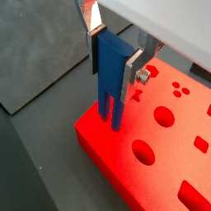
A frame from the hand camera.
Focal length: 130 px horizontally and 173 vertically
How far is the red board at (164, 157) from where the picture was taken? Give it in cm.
19.1
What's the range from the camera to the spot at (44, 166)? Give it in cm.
23.8
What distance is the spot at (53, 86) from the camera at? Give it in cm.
34.2
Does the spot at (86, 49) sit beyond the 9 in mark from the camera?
Yes
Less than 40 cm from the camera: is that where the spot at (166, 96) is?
Yes
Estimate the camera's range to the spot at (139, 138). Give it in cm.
20.7
